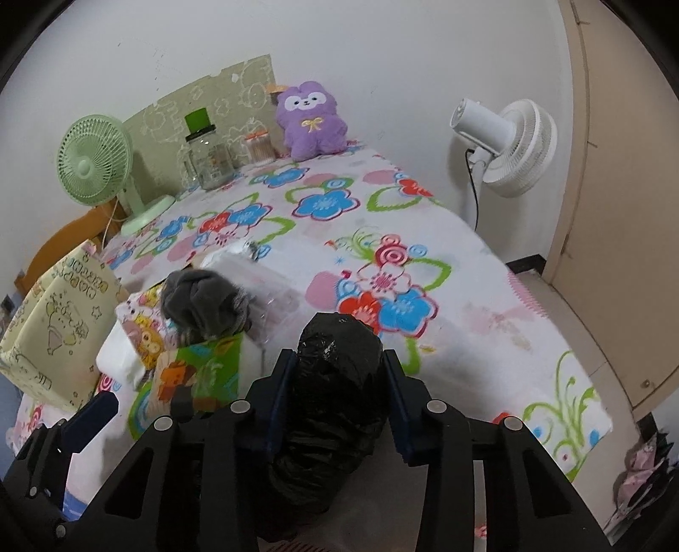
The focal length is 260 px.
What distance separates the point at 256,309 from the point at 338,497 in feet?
0.457

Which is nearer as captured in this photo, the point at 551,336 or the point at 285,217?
the point at 551,336

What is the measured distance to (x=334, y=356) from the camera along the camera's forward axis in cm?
9.6

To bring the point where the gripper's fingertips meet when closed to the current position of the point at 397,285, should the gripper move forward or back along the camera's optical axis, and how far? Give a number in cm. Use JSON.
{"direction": "forward", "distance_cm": 5.4}

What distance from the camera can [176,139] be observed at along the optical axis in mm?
511

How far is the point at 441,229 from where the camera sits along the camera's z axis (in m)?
0.223

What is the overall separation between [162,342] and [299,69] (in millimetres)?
655

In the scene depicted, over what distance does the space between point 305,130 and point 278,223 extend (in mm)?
296

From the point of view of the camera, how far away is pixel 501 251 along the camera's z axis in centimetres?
96.4

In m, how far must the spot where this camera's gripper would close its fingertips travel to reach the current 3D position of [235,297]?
0.069

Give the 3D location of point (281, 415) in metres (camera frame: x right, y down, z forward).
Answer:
(-0.020, 0.044, 0.083)

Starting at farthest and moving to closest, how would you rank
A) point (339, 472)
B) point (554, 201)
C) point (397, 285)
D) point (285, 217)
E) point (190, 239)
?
1. point (554, 201)
2. point (190, 239)
3. point (285, 217)
4. point (397, 285)
5. point (339, 472)

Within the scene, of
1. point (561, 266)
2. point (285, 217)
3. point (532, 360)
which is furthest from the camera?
point (561, 266)

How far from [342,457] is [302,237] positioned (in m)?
0.209

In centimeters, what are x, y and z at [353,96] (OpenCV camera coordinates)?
(4.1, -49.4, 52.9)

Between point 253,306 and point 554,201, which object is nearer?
point 253,306

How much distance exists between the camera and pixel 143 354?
142 millimetres

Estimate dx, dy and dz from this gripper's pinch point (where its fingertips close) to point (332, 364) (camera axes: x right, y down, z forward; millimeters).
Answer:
(-3, -9, -35)

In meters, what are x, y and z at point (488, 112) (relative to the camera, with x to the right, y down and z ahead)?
(0.356, -0.422, 0.434)

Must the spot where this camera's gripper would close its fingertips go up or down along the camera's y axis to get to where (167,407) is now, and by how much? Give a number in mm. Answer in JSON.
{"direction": "down", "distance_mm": 29}

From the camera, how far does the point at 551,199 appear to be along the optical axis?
806 millimetres

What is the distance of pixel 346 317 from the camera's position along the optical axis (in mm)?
112

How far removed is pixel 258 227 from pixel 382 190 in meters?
0.160

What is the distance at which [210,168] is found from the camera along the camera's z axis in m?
0.466

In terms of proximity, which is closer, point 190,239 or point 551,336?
point 551,336

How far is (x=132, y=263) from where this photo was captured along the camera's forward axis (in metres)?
0.335

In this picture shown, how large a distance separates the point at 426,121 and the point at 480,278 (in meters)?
0.643
